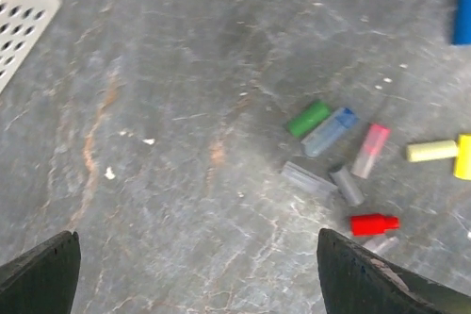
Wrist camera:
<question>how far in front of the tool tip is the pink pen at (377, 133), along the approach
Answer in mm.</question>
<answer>134</answer>
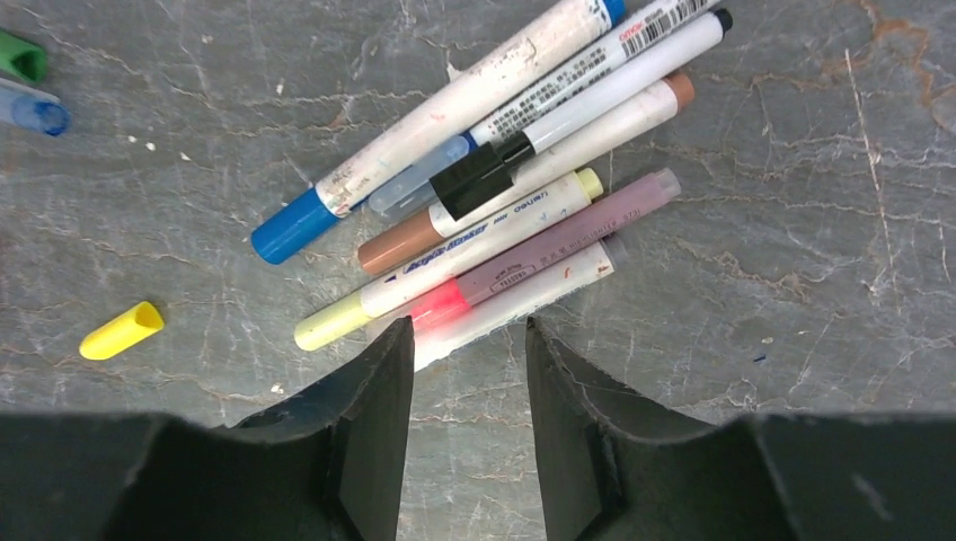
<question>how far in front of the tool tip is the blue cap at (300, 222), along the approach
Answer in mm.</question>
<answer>37</answer>
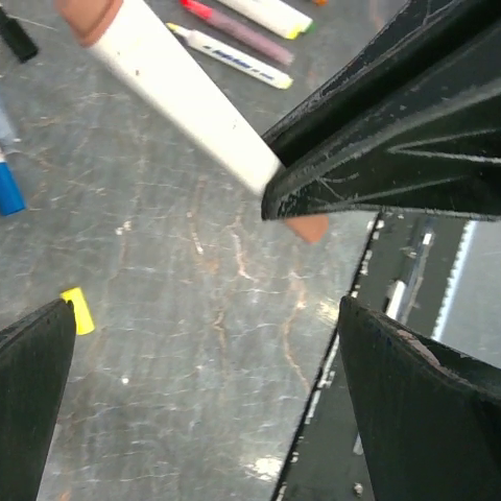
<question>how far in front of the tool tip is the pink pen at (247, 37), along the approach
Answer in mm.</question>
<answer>286</answer>
